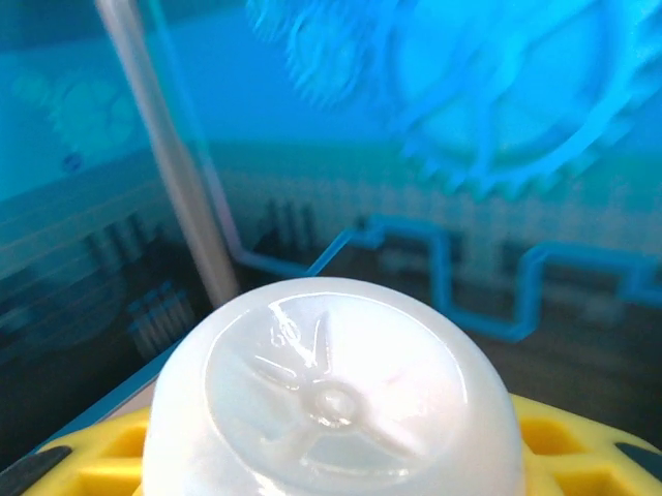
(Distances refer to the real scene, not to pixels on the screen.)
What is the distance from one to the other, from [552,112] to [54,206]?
0.74 metres

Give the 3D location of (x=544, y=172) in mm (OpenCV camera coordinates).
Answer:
(221, -83, 419)

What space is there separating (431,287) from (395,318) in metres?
0.52

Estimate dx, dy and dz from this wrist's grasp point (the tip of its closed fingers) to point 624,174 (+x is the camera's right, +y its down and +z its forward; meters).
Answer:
(0.273, -0.108, 0.283)

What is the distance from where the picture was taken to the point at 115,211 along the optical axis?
2.472 feet

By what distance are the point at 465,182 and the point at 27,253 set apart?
0.69 metres

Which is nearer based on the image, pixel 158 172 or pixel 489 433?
pixel 489 433

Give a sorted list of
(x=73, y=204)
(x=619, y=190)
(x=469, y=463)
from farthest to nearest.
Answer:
(x=73, y=204), (x=619, y=190), (x=469, y=463)

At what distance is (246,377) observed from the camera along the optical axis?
2.81 inches

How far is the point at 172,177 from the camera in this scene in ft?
2.69

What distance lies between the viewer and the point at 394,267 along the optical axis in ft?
2.02

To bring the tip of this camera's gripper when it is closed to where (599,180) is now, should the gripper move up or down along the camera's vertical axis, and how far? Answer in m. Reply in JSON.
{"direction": "up", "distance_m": 0.105}

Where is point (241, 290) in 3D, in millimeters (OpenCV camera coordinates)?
(-214, 91, 955)

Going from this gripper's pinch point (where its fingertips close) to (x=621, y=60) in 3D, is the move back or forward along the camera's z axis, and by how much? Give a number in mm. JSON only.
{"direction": "forward", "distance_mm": 246}

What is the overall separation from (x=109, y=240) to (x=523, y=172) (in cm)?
70.5

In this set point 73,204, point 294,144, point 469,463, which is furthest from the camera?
point 73,204

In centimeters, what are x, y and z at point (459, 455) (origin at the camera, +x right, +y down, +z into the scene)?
(1.9, 3.1, 6.0)

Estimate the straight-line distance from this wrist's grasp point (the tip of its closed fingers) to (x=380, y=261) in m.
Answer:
0.54

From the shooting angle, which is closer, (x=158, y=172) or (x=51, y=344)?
(x=51, y=344)

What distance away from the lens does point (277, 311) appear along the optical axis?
0.274 ft

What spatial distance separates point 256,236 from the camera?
808mm

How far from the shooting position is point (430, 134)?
47.8 cm

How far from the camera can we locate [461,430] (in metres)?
0.07

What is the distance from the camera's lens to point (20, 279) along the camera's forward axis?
656 mm

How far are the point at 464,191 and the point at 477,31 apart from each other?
0.17 m

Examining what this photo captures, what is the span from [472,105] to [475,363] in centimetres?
41.9

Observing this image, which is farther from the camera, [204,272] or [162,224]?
[204,272]
